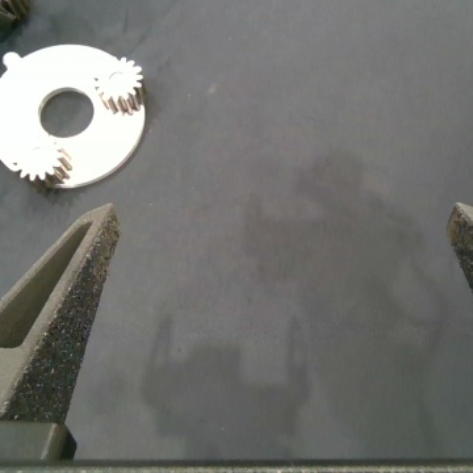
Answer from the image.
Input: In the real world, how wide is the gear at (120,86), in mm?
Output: Roughly 42 millimetres.
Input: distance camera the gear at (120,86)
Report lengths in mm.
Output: 372 millimetres.
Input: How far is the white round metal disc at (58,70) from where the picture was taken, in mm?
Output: It's 388 millimetres away.
